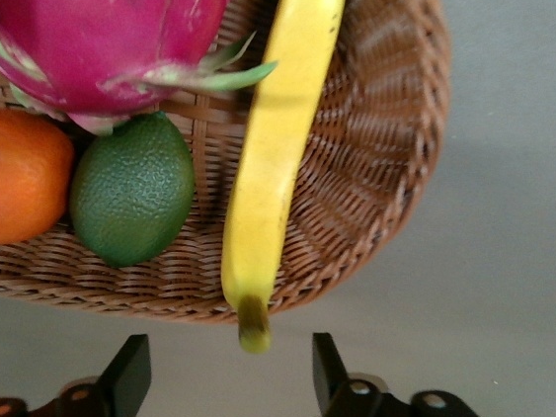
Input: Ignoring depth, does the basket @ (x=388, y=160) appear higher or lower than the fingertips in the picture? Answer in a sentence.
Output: In the picture, the basket @ (x=388, y=160) appears higher than the fingertips.
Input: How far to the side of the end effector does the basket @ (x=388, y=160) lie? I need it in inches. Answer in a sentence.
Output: Centering the tool tip on the basket @ (x=388, y=160) calls for a sideways translation of 3.3 inches right.
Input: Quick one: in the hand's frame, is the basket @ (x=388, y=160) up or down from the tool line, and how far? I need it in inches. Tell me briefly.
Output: You'd move 3.2 inches up.
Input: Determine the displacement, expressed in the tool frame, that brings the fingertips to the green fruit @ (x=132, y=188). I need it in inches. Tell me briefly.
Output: It's 2.1 inches left, 2.6 inches up and 1.6 inches forward.
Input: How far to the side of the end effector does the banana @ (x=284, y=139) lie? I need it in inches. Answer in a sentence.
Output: Centering the tool tip on the banana @ (x=284, y=139) calls for a sideways translation of 1.0 inches right.
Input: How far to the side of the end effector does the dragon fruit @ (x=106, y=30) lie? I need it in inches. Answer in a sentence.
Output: Centering the tool tip on the dragon fruit @ (x=106, y=30) calls for a sideways translation of 1.7 inches left.
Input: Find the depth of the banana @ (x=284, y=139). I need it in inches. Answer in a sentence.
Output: In camera coordinates, the banana @ (x=284, y=139) has a depth of 7.8 inches.
